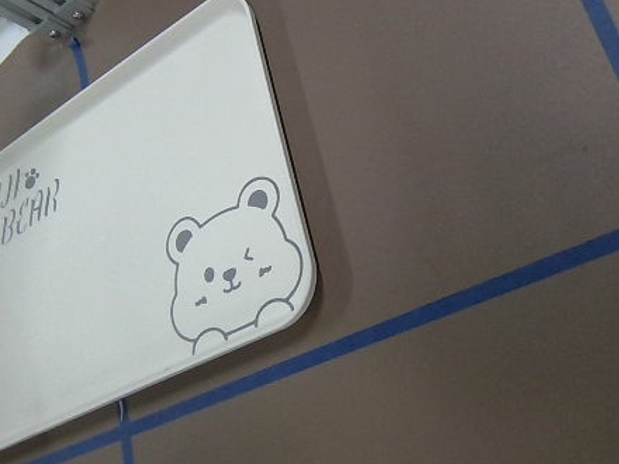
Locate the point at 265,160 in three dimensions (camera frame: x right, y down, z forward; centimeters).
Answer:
(-3.0, -4.9, 45.0)

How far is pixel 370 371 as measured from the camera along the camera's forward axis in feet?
1.222

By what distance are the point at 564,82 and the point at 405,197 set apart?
0.109 m

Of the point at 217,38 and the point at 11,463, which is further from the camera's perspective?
the point at 11,463

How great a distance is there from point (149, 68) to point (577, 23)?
1.115 ft

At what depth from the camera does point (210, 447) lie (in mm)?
428

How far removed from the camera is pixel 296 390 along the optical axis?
0.399 meters

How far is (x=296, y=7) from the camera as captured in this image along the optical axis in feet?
1.525

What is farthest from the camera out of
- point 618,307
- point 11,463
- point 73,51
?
point 73,51

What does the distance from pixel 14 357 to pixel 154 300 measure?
0.165 m

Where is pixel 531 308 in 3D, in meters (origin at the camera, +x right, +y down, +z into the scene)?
(0.114, 0.039, 0.327)

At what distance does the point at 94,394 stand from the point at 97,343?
0.122 ft

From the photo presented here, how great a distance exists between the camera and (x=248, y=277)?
0.436m

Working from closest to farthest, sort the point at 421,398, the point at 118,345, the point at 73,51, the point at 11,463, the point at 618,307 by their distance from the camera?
the point at 618,307 < the point at 421,398 < the point at 118,345 < the point at 11,463 < the point at 73,51

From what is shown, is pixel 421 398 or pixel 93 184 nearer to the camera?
pixel 421 398

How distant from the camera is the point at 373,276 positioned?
38.4 cm

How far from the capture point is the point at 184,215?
0.482m

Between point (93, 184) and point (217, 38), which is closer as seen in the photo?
point (217, 38)

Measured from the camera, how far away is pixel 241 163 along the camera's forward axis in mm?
462

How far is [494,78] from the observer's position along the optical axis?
1.199 feet

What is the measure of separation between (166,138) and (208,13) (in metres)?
0.102

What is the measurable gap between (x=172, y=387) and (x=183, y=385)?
1.1 centimetres

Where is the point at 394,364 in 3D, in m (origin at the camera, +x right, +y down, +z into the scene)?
(0.048, 0.075, 0.365)
